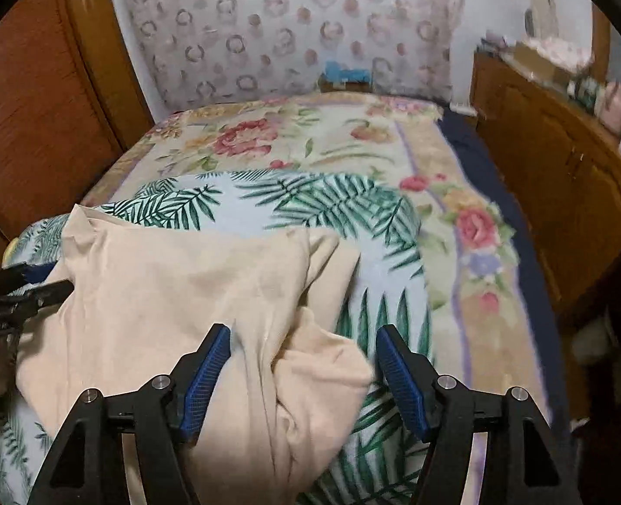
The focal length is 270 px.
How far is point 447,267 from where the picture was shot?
0.430m

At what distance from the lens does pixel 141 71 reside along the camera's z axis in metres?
1.409

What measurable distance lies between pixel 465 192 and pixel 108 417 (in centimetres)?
69.2

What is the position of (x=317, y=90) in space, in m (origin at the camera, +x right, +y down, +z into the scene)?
(0.053, -1.070, 1.583)

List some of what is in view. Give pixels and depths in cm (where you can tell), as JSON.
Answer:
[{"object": "wooden dresser", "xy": [566, 172]}, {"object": "small peach-coloured garment", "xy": [167, 294], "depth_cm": 13.6}, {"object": "wooden door", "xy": [23, 116]}, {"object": "floral blanket", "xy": [306, 138], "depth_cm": 82.3}, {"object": "palm-leaf cloth", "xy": [306, 198]}, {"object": "patterned curtain", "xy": [284, 29], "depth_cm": 126.9}]

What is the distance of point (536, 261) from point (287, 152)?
2.337 feet

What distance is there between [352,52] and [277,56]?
1.535 ft

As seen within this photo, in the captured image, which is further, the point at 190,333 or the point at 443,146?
the point at 443,146

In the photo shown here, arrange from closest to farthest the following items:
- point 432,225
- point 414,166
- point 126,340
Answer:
point 126,340, point 432,225, point 414,166

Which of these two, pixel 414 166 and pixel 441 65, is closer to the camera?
pixel 414 166

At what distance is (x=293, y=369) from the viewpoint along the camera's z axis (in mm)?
103

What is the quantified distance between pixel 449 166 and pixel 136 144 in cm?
117.9

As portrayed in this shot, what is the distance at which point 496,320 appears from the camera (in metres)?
0.354

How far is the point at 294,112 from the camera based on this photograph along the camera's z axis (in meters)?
0.972

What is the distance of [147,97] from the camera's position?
1.591m

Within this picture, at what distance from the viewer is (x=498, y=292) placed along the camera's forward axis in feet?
1.269

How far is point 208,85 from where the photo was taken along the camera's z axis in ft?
5.157

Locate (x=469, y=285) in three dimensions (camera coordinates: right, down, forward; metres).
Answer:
(0.268, 0.052, 0.403)
